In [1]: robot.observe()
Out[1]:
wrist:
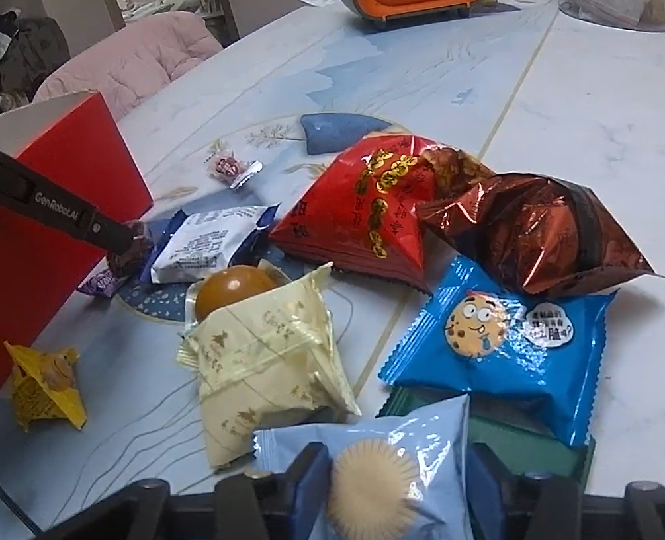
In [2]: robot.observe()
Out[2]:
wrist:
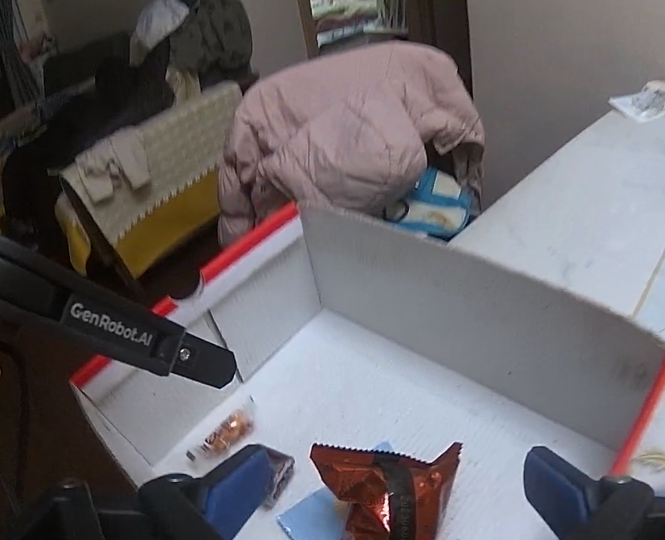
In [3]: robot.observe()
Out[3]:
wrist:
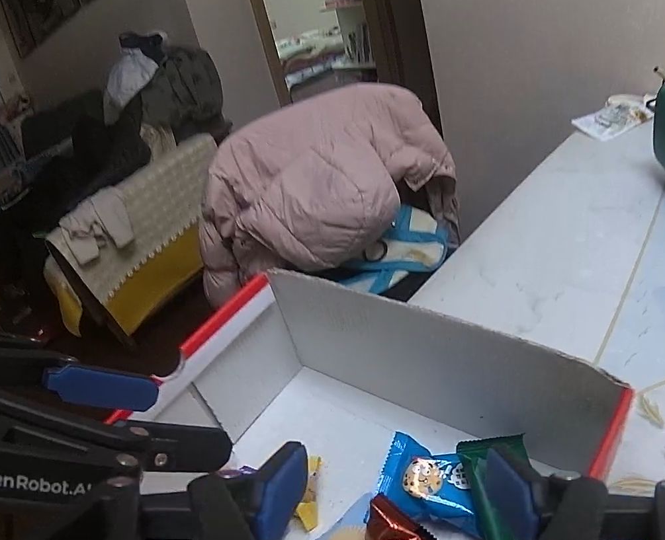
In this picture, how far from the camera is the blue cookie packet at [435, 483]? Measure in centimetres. Around 27.4 cm.
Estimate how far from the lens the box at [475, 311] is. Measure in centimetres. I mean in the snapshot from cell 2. Estimated at 29.6 cm.
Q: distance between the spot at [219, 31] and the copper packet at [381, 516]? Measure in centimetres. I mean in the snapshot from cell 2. I'd say 181.6 cm.
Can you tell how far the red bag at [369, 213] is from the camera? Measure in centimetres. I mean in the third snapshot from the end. 22.1 cm from the camera.
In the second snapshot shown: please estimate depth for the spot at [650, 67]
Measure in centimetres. Somewhere near 81.8 cm.
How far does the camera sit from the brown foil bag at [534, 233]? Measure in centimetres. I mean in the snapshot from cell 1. The brown foil bag at [534, 233] sits about 18.2 cm away.
